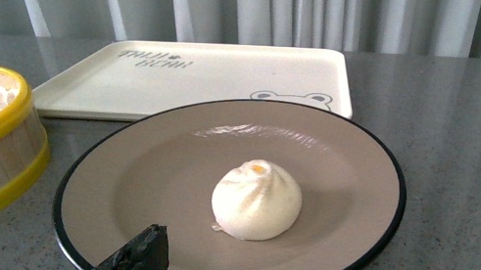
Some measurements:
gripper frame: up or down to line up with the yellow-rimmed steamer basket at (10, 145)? To aim directly at the yellow-rimmed steamer basket at (10, 145), the end effector must shift, in its own frame, down.
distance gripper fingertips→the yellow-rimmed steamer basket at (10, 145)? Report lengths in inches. The yellow-rimmed steamer basket at (10, 145) is 11.9 in away.
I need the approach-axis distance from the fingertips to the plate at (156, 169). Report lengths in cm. Close to 17.8 cm.
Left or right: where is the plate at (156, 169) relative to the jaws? It's left for the plate at (156, 169).
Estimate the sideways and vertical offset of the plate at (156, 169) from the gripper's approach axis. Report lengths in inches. In the gripper frame, pointing the fingers straight at the plate at (156, 169) calls for a shift of 4.3 in to the left and 3.7 in down.
